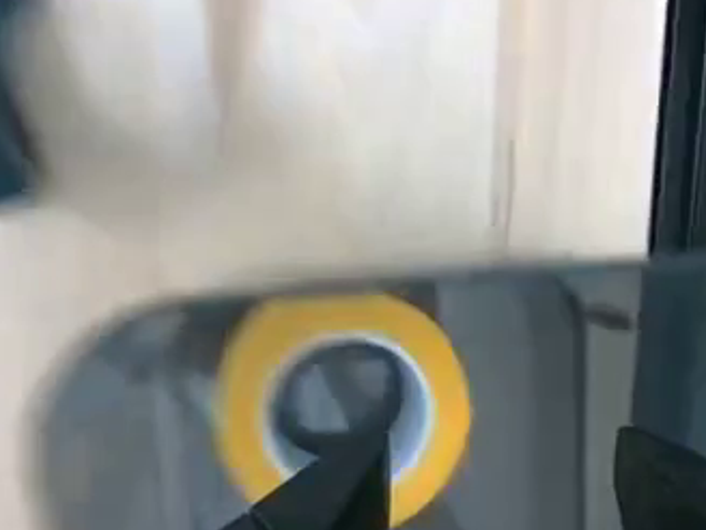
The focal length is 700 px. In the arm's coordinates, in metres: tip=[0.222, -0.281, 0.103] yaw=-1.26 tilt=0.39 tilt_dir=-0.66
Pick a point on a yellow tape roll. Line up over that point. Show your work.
Yellow tape roll: pixel (293, 326)
Going straight down, the gripper lands at: (367, 367)
Offset right in the picture ≈ -0.022 m
Offset up in the picture ≈ 0.013 m
Picture right, in the arm's axes = (cos(yaw), sin(yaw)) = (cos(-1.26), sin(-1.26)) = (0.306, -0.952)
Picture up, in the arm's axes = (-sin(yaw), cos(yaw)) = (0.952, 0.306)
Move = offset right × picture right + offset up × picture up = -0.022 × (0.306, -0.952) + 0.013 × (0.952, 0.306) = (0.006, 0.025) m
New position = tip + move = (0.222, -0.281) + (0.006, 0.025) = (0.228, -0.256) m
Distance to move = √(0.006² + 0.025²) = 0.026 m
Lined up to begin with (within 0.02 m)? 0.026 ≥ 0.02, so no
